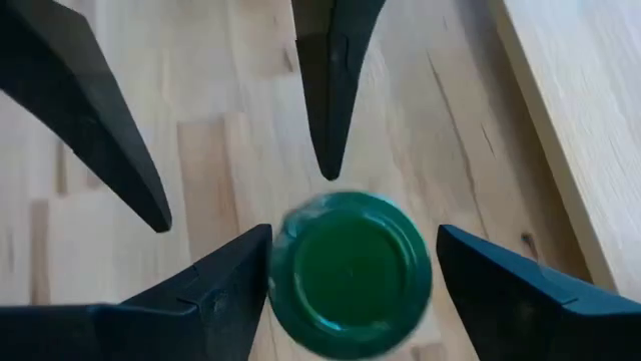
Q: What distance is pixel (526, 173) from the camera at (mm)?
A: 209 mm
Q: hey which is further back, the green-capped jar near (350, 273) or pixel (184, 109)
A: pixel (184, 109)
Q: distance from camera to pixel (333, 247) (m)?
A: 0.086 m
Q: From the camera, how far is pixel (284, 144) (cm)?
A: 20.5 cm
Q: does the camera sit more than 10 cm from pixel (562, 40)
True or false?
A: true
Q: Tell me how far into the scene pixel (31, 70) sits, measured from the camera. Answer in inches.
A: 2.9 in
